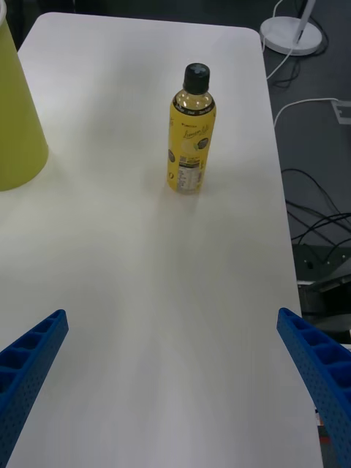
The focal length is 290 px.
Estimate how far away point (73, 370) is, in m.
0.361
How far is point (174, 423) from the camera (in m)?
0.334
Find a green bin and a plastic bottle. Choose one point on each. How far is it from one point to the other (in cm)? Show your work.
Green bin: pixel (14, 125), depth ≈ 41.2 cm
Plastic bottle: pixel (191, 132), depth ≈ 36.2 cm
Gap across the image ≈ 25.5 cm
Depth gap = 41.2 - 36.2 = 5.0 cm
Distance = sqrt(gap across the image^2 + depth gap^2) = sqrt(25.5^2 + 5.0^2) = 26.0 cm
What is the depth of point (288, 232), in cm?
44.8
